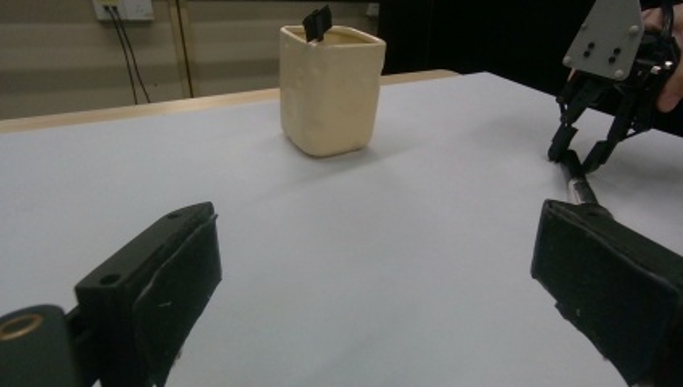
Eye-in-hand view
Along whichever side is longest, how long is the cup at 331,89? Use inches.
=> I'd guess 5.3 in.
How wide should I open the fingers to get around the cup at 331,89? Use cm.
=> About 9.5 cm, judging by the image.
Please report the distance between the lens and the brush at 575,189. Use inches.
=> 13.0 in, roughly.
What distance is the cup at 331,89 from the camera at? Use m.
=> 0.305 m.
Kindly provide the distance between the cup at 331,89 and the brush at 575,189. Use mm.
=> Around 250 mm, point to point.
